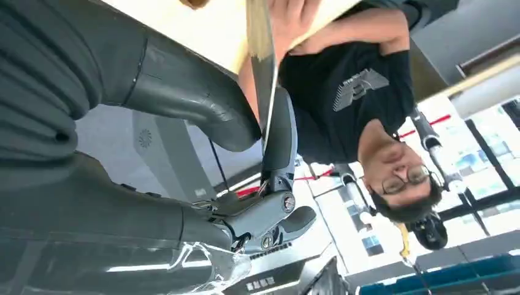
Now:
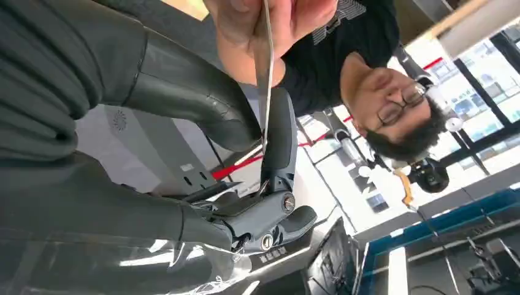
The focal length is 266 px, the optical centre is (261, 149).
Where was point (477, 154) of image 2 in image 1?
[479, 212]
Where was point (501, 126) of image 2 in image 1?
[505, 188]
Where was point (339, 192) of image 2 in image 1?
[335, 229]
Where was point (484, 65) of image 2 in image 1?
[491, 123]
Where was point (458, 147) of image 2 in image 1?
[460, 203]
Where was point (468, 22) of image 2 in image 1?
[480, 89]
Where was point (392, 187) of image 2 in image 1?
[389, 232]
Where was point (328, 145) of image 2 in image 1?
[332, 181]
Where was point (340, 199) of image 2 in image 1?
[335, 236]
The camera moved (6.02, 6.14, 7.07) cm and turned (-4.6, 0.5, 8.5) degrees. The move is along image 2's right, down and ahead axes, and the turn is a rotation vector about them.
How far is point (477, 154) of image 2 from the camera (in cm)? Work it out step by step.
Match in image 1: (479, 212)
Lens distortion: small
Corrected for the turn = (479, 212) rotated by (4.6, -0.5, -8.5) degrees = (478, 158)
Disparity in y = 158 - 154 = 4 px, too small to triangulate
Estimated depth ≈ 374.8 cm
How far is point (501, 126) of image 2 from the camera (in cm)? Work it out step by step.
Match in image 1: (505, 188)
Lens distortion: small
Corrected for the turn = (505, 188) rotated by (4.6, -0.5, -8.5) degrees = (502, 130)
Disparity in y = 130 - 126 = 4 px, too small to triangulate
Estimated depth ≈ 359.2 cm
